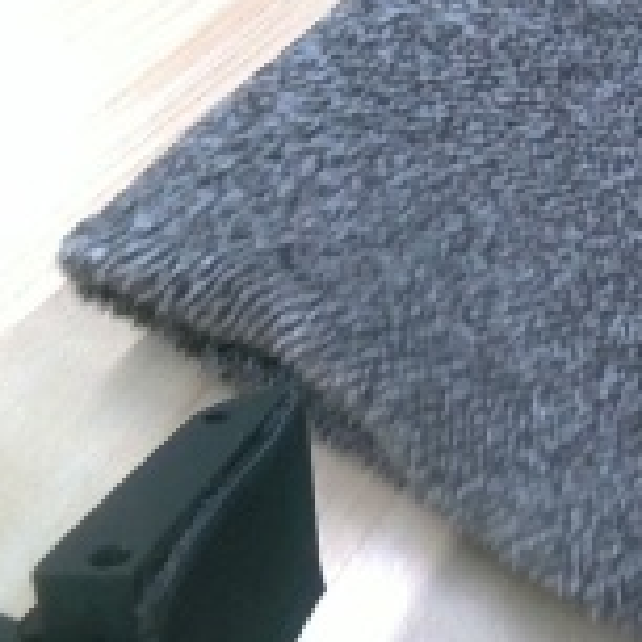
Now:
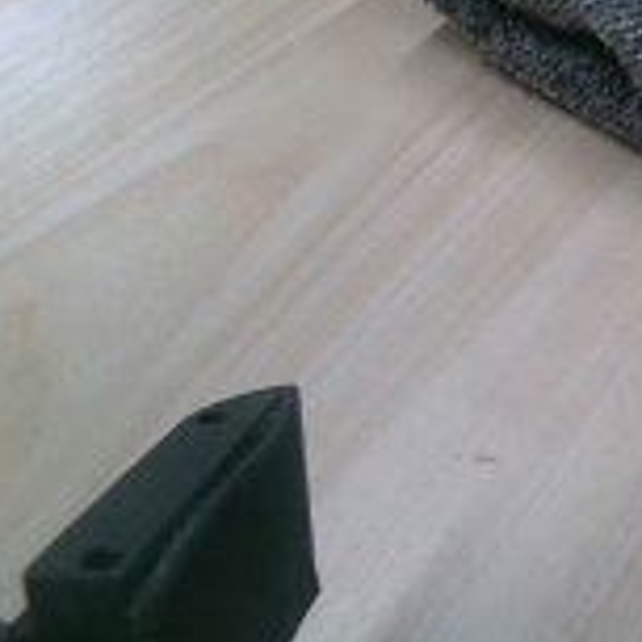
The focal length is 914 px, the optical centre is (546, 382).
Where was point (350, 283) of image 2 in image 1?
out of view
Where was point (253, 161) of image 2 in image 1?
out of view
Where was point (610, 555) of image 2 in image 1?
out of view
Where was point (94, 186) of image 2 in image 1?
out of view
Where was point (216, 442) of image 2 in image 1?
on the gripper
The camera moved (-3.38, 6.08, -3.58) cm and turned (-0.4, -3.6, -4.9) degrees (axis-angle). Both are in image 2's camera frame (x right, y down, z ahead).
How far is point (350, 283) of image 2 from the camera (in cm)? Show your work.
In image 1: out of view, so can't triangulate
Estimated depth ≈ 16.4 cm
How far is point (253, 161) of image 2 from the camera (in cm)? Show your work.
In image 1: out of view, so can't triangulate
Estimated depth ≈ 17.6 cm
